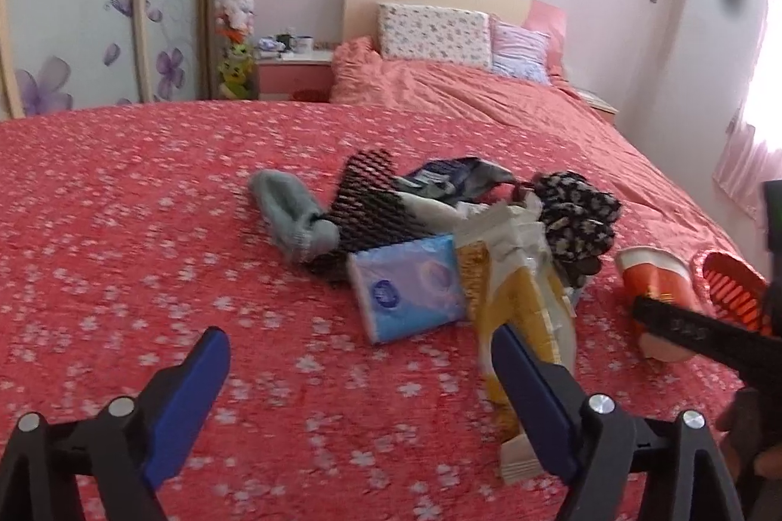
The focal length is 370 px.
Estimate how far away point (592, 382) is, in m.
0.175
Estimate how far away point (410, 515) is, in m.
0.121
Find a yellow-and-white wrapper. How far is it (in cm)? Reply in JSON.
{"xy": [514, 301], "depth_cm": 16.1}
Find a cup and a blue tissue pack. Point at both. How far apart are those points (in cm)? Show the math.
Cup: pixel (657, 277), depth ≈ 19.9 cm
Blue tissue pack: pixel (407, 289), depth ≈ 19.0 cm
Offset in the image plane ≈ 18.8 cm
Depth offset = 19.9 − 19.0 = 0.9 cm
Straight-line distance = √(offset in the image plane² + depth offset²) = √(18.8² + 0.9²) = 18.8 cm
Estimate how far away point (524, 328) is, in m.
0.152
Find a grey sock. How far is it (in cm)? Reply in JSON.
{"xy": [287, 217], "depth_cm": 22.5}
